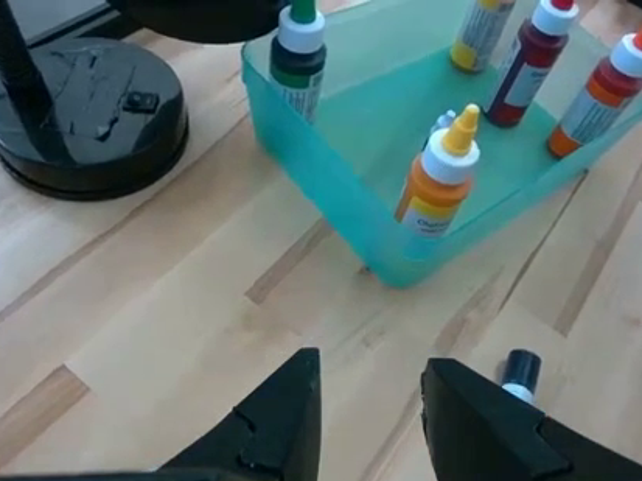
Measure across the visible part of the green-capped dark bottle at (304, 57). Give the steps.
Real size ≈ 3.3 cm
Edges: (271, 53), (325, 61)
Size in pixels = sqrt((325 - 271)^2 + (61 - 53)^2) = 55 px
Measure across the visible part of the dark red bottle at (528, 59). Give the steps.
Real size ≈ 3.2 cm
Edges: (512, 50), (549, 71)
Size in pixels = sqrt((549 - 512)^2 + (71 - 50)^2) = 43 px
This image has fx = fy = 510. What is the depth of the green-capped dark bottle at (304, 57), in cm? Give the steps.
Depth = focal length * real size / size in pixels = 510 * 3.3 / 55 = 30.6 cm
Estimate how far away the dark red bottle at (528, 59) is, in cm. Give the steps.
Depth = focal length * real size / size in pixels = 510 * 3.2 / 43 = 38.0 cm
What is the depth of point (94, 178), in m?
0.310
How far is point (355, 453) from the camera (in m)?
0.269
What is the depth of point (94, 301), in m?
0.290
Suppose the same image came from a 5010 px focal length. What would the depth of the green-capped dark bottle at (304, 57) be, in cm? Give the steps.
Depth = focal length * real size / size in pixels = 5010 * 3.3 / 55 = 300.6 cm
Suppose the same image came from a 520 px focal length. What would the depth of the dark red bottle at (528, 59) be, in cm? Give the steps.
Depth = focal length * real size / size in pixels = 520 * 3.2 / 43 = 38.7 cm
